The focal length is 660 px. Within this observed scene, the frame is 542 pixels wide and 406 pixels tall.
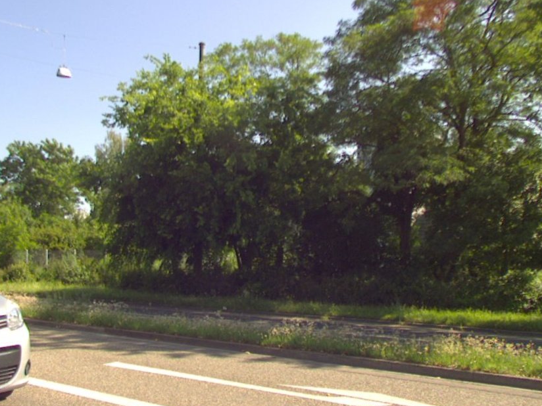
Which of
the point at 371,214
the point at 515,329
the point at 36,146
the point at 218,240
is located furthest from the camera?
the point at 36,146

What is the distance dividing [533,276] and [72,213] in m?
41.1

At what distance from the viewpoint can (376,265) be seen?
2476 cm

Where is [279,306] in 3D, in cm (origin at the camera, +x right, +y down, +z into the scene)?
(24, 312, 2039)

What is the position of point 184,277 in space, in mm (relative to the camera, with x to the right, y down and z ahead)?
(-3552, 2945, 26403)

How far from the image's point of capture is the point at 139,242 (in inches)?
956

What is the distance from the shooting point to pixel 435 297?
68.2ft

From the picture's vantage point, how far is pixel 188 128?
21.9 m

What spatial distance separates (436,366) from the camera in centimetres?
825

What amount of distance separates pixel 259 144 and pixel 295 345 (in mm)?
13158

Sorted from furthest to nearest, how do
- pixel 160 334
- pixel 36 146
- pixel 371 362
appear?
pixel 36 146
pixel 160 334
pixel 371 362

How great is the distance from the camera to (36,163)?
2427 inches

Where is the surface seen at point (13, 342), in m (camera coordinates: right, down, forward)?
(-2.30, 1.21, 5.57)

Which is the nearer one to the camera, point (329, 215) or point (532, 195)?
point (532, 195)

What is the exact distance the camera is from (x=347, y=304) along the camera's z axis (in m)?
22.0

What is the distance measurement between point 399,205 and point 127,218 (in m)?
10.4

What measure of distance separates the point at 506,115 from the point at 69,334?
18.7 metres

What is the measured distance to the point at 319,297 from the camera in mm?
22484

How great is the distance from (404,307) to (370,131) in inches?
297

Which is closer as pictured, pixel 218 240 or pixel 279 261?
pixel 218 240

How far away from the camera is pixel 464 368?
8113 mm

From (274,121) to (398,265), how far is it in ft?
25.2

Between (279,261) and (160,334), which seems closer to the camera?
(160,334)
